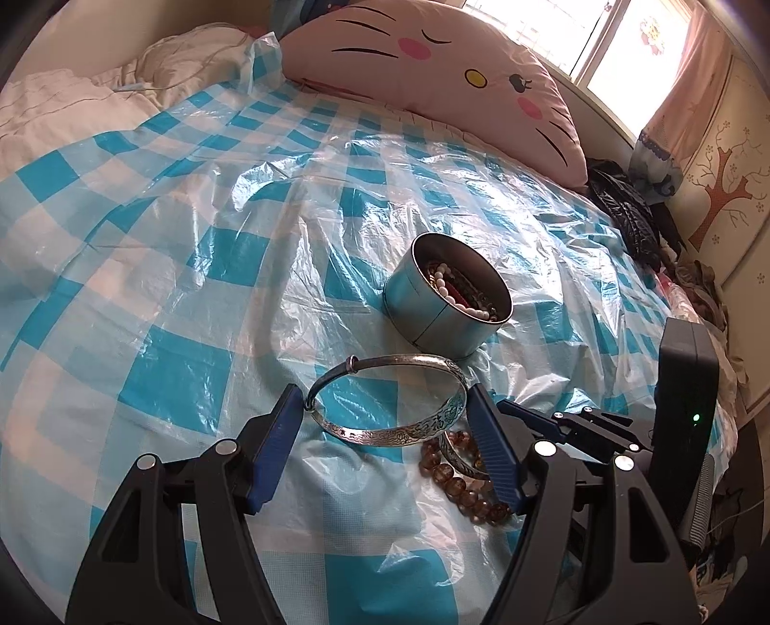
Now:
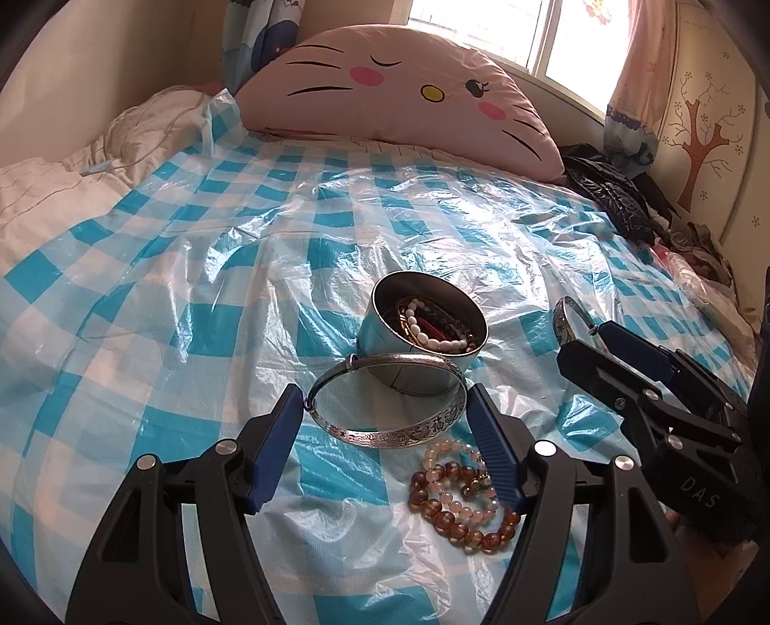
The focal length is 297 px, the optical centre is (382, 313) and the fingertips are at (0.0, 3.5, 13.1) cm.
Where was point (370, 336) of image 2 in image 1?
[401, 288]
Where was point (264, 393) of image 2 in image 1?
[288, 328]
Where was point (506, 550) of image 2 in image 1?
[511, 523]
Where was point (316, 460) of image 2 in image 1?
[336, 406]
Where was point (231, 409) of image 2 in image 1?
[247, 341]
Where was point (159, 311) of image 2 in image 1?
[179, 229]
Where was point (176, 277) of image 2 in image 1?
[202, 199]
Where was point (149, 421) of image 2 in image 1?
[153, 342]
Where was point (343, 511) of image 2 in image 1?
[362, 463]
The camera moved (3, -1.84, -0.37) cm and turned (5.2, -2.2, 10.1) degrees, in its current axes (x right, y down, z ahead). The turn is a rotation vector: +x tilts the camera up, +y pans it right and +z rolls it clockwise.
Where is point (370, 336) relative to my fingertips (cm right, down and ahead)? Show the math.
Match in image 1: (401, 288)
Lens distortion: small
With the camera's turn undone = (401, 288) rotated by (-5.2, 2.2, -10.1) degrees = (410, 311)
Shift in x = 410 - 370 = 40 px
Pixels from centre = 410 - 382 = 28 px
Depth = (focal length * move right - pixels from centre * move ahead) / shift = (297 * 3 - 28 * (-0.37)) / 40 = (891 - (-10.36)) / 40 = 901.36 / 40 = 22.5 cm
Right of the camera = (x - centre x) * depth / focal length = (370 - 382) * 22.5 / 297 = -0.9 cm
Down from the camera = (y - centre y) * depth / focal length = (336 - 313) * 22.5 / 297 = 1.7 cm
From the fingertips = (right, down, depth) - fingertips = (-0.9, 1.7, 22.5) - (0.0, 3.5, 13.1) = (-0.9, -1.8, 9.4) cm
Between the fingers? no
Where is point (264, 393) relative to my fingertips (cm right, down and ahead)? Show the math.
Match in image 1: (288, 328)
Lens distortion: too large to triangulate
Depth ≈ 17.9 cm
Right of the camera ≈ -7.7 cm
Down from the camera ≈ 5.3 cm
From the fingertips = (right, down, depth) - fingertips = (-7.7, 5.3, 17.9) - (0.0, 3.5, 13.1) = (-7.7, 1.8, 4.8) cm
Between the fingers? no
